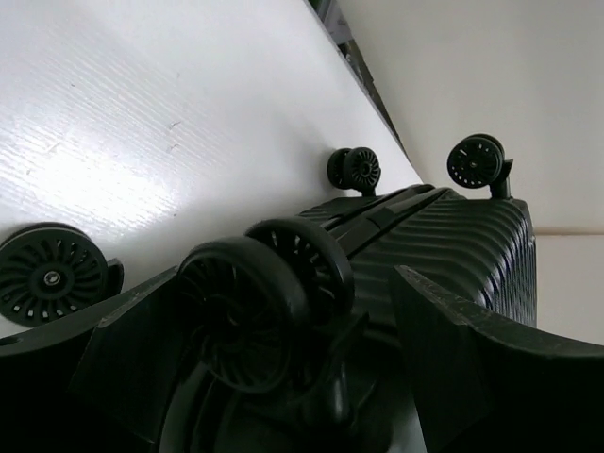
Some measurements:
Can you tell how far the big spoked wheel at x=309, y=249 is from the camera? No need to be exact.
12 centimetres

State the distance between the gripper fingertips and the caster wheel at x=242, y=296. No need to be exact.
4 centimetres

